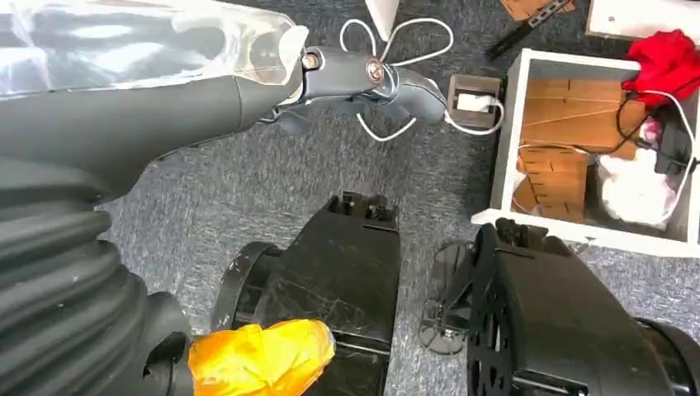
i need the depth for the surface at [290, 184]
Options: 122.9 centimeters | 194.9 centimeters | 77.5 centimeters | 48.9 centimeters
77.5 centimeters
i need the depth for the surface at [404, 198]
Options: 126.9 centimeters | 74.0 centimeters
74.0 centimeters
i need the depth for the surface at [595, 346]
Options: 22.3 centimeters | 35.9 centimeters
22.3 centimeters
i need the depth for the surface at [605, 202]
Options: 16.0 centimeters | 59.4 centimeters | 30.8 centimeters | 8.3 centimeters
59.4 centimeters
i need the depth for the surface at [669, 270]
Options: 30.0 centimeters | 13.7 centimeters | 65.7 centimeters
65.7 centimeters
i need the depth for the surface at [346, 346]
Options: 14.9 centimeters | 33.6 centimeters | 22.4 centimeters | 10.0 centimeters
22.4 centimeters
